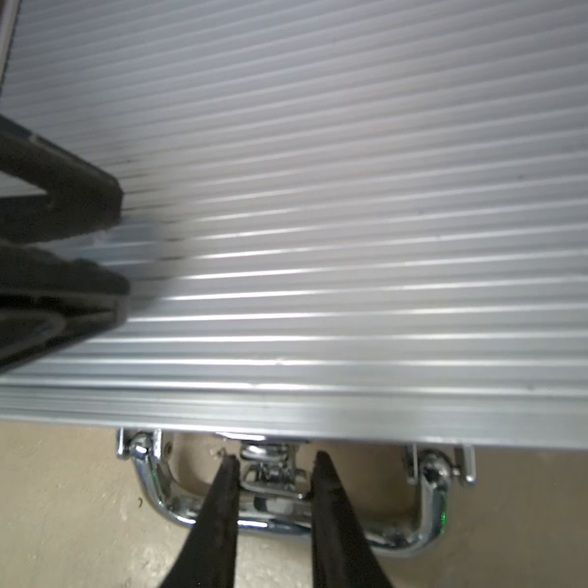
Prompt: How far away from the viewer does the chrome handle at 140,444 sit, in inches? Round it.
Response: 5 inches

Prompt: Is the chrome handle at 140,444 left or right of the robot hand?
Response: Left

